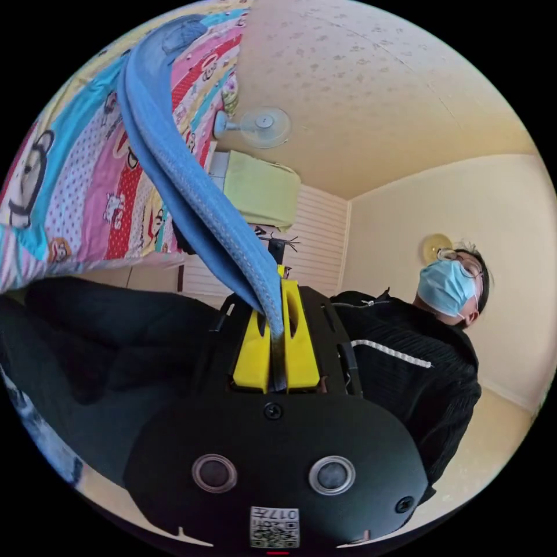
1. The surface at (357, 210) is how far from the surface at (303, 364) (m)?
Approximately 2.90m
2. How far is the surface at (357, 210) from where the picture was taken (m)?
Approximately 2.37m
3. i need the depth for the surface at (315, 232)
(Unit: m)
Approximately 2.53m
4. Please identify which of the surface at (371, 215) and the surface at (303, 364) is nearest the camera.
The surface at (303, 364)
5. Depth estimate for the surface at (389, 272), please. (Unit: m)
Approximately 1.83m
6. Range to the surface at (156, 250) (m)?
Approximately 0.54m
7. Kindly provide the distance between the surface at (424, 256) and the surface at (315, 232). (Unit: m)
Approximately 1.64m
